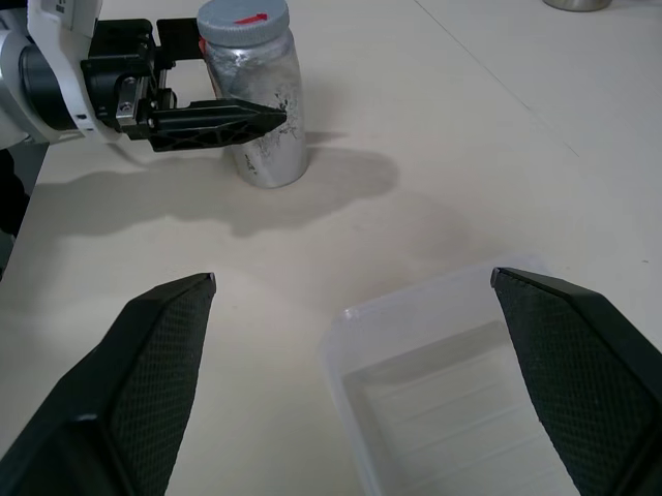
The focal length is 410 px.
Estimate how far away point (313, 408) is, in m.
0.200
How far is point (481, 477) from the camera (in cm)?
17.6
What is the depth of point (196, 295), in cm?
8.9
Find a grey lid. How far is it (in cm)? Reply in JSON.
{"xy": [214, 31], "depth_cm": 21.8}
